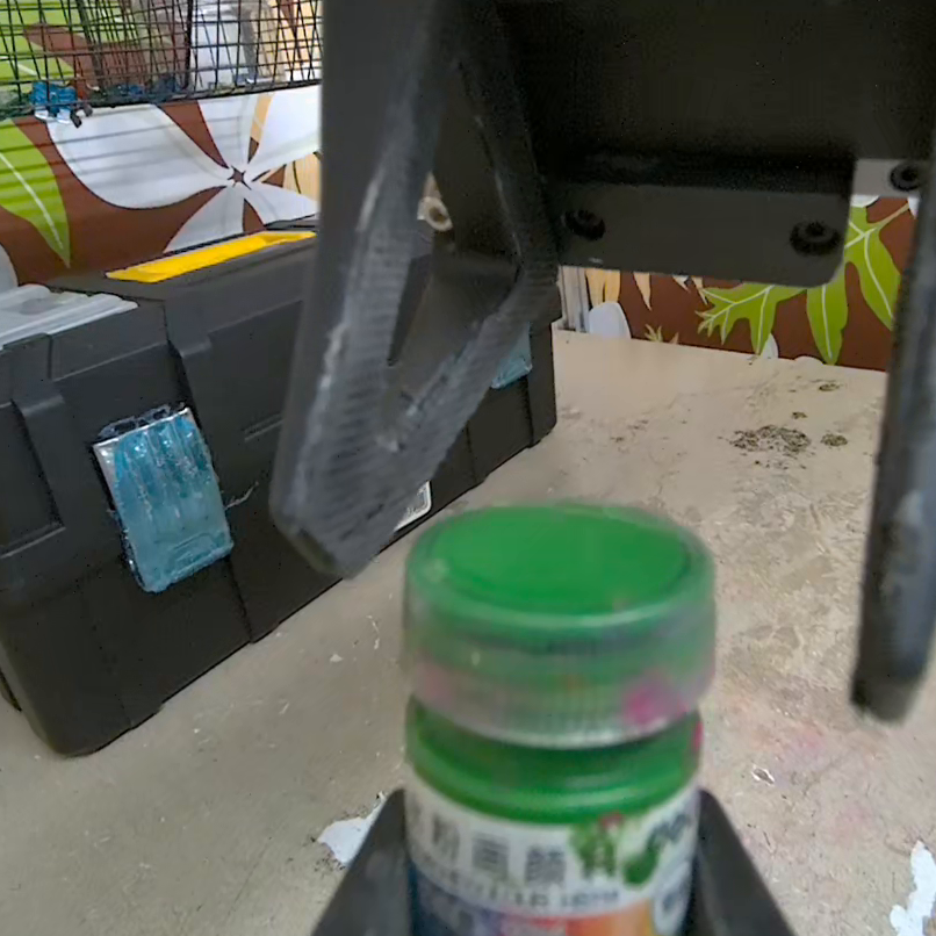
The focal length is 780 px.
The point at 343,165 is 0.256 m above the table.
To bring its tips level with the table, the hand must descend 0.182 m.
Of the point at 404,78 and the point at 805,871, the point at 404,78 is higher.
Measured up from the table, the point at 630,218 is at 0.240 m.
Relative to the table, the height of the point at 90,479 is 0.128 m.
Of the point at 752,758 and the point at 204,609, the point at 752,758 is lower.
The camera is 0.264 m above the table.
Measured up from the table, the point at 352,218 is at 0.251 m.
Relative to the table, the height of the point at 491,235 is 0.240 m.
